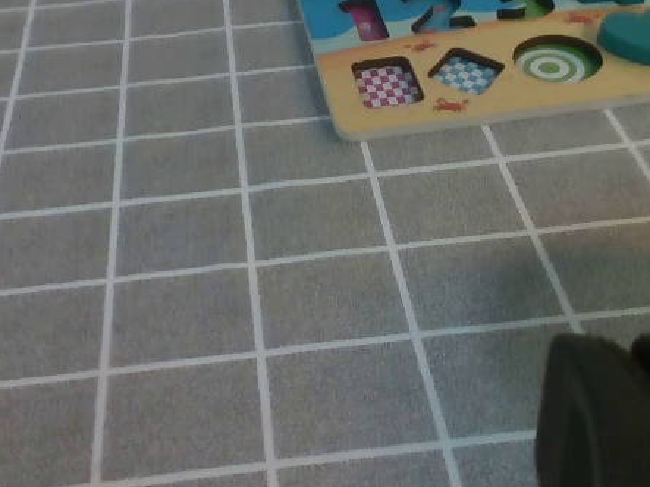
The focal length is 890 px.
**the surface at (x=30, y=77) vs the surface at (x=565, y=187), which is further away
[A] the surface at (x=565, y=187)
[B] the surface at (x=30, y=77)**
[B] the surface at (x=30, y=77)

**the surface at (x=314, y=316) vs the surface at (x=145, y=166), which is further away
[A] the surface at (x=145, y=166)
[B] the surface at (x=314, y=316)**
[A] the surface at (x=145, y=166)

**the surface at (x=348, y=263) vs the surface at (x=34, y=137), which is further away
[A] the surface at (x=348, y=263)
[B] the surface at (x=34, y=137)**
[B] the surface at (x=34, y=137)

**Quick one: depth of the surface at (x=72, y=187)?
[A] 73.2 centimetres
[B] 33.6 centimetres
[C] 348.8 centimetres
[D] 159.8 centimetres**
[B] 33.6 centimetres

